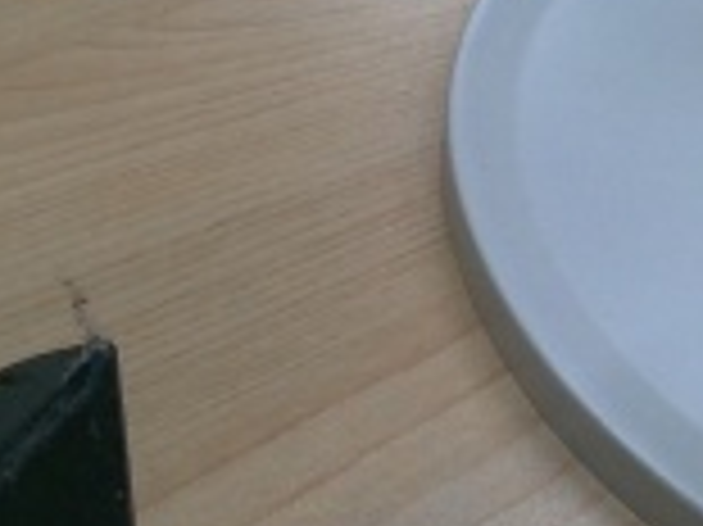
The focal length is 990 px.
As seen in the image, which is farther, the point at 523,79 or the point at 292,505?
the point at 523,79

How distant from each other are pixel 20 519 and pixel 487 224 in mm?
115

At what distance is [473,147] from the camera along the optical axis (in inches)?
7.34

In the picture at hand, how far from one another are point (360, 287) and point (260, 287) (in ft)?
0.06

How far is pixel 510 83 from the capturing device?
0.20 metres

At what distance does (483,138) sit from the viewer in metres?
0.19

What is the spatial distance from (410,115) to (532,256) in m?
0.05

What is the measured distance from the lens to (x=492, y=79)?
198 millimetres

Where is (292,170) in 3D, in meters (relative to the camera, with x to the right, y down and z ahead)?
(-0.011, -0.018, 0.198)

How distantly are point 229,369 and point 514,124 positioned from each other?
0.236 feet

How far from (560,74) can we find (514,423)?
7.5 centimetres

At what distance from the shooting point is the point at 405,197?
19.4 centimetres

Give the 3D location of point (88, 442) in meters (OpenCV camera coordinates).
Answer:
(-0.023, 0.016, 0.088)

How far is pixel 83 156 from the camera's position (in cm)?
20.1

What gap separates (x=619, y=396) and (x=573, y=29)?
88 mm

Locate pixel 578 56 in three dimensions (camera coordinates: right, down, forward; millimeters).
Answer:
(47, -42, 202)

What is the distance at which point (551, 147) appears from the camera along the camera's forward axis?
0.612ft

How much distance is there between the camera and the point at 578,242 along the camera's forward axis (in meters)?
0.17

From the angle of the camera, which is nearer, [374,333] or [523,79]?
[374,333]

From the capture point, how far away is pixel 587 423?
0.504ft
